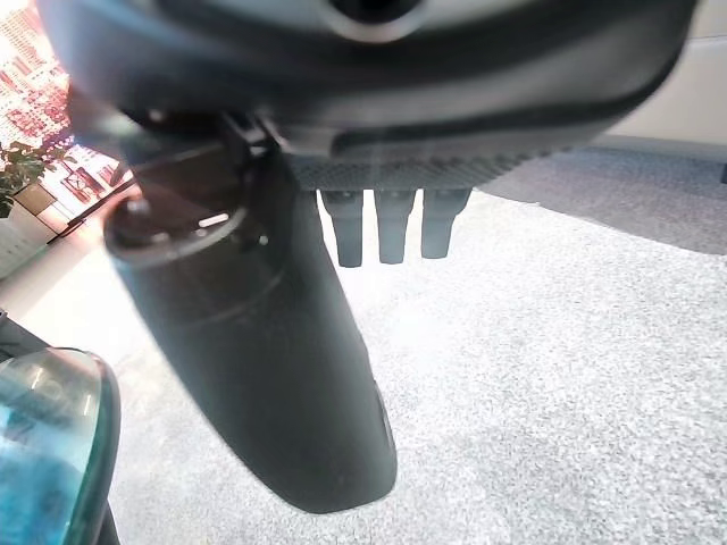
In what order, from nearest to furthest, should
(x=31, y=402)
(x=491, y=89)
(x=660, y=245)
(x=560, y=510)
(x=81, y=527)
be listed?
(x=491, y=89)
(x=81, y=527)
(x=31, y=402)
(x=560, y=510)
(x=660, y=245)

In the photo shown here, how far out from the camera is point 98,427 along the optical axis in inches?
7.88

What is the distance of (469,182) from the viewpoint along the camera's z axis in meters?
0.069

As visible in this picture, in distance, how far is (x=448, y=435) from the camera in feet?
1.405

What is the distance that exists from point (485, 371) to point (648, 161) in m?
0.505

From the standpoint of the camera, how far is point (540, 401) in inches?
15.79

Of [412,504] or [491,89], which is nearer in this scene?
[491,89]

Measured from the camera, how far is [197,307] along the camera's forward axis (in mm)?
54

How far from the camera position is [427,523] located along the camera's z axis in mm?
374

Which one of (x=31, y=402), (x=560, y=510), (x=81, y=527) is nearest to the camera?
(x=81, y=527)

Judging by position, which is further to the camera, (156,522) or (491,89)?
(156,522)

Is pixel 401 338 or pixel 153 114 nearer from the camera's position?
pixel 153 114

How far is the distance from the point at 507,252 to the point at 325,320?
0.606 meters

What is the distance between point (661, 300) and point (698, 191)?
23.5 centimetres

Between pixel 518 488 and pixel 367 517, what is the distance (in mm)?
176

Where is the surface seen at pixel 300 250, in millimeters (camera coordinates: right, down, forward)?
(-10, -6, 60)

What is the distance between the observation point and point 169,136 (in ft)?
0.166

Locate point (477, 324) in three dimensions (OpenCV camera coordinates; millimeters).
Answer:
(180, 62, 522)

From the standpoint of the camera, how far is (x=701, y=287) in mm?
402

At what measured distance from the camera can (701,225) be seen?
0.464m

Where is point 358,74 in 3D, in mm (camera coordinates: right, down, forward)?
(0, -27, 44)

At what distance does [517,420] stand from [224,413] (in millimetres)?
420

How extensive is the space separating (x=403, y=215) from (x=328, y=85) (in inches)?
2.75
